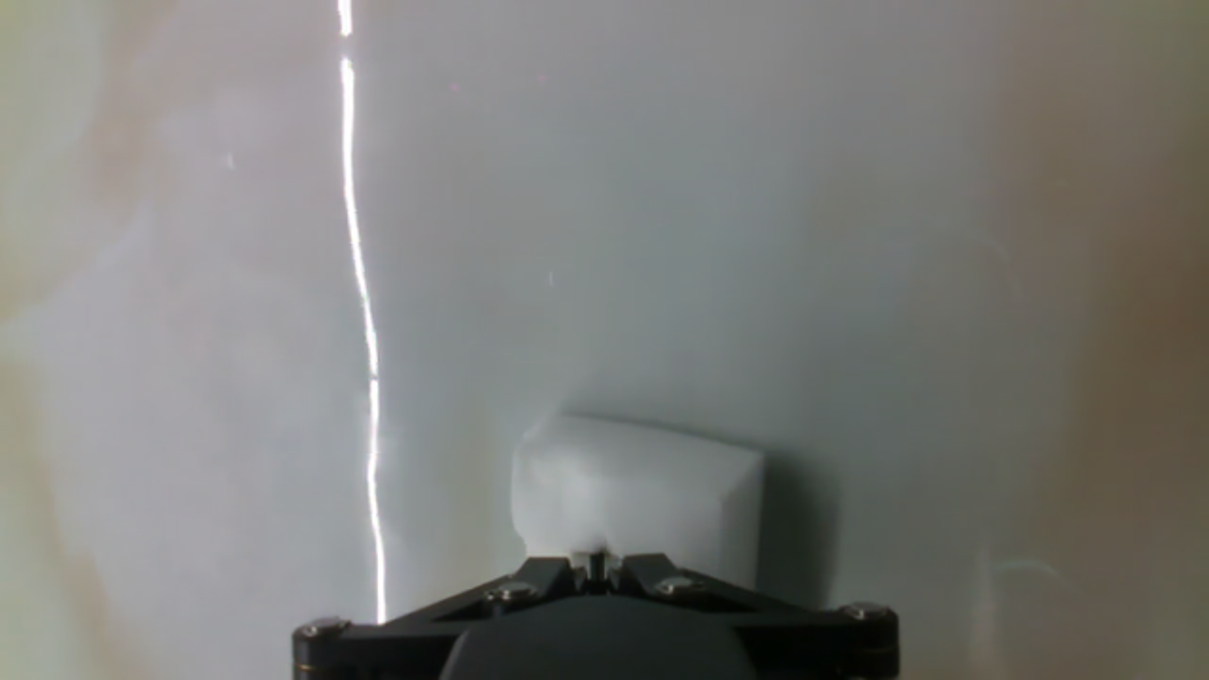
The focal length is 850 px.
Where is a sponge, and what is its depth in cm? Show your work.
Position in the image: (628, 490)
Endpoints: (512, 480), (757, 516)
Size in pixels = sqrt((757 - 512)^2 + (516 - 480)^2) = 248 px
Actual size ≈ 7.4 cm
Distance = focal length * actual size / size in pixels = 850 * 7.4 / 248 = 25.4 cm
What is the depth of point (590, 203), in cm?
25.0
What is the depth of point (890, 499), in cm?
23.6
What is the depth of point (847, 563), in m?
0.243
